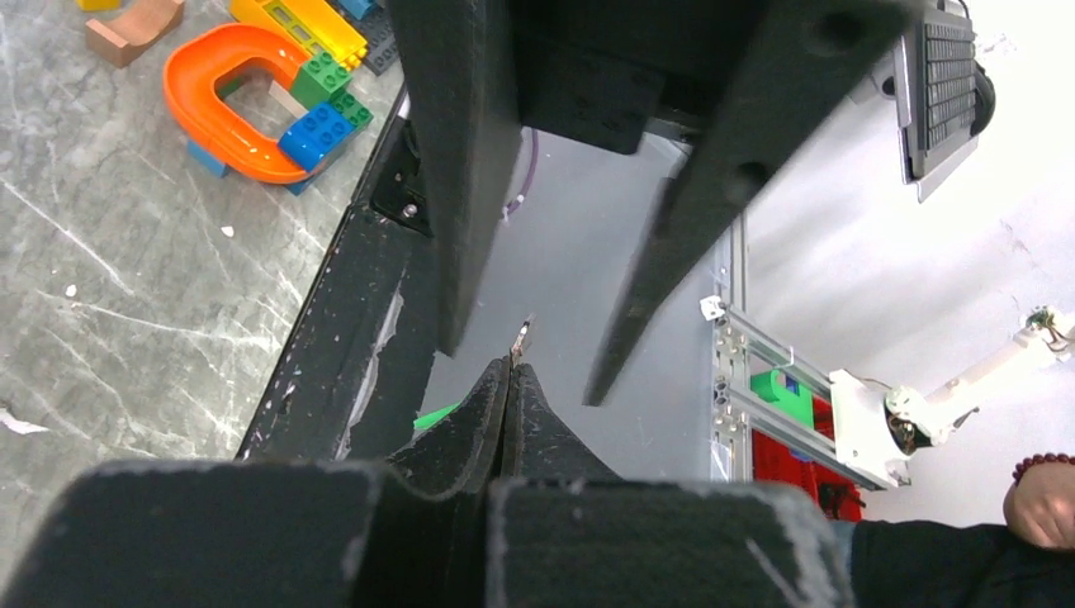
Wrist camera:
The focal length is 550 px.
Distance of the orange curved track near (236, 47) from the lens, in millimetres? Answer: It's about 439 mm away.
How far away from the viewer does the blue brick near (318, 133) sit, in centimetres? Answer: About 43.5 cm from the camera.
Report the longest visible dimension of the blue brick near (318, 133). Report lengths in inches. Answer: Around 2.2 in long.
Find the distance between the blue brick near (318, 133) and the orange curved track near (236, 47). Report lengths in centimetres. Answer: Approximately 10.0 cm.
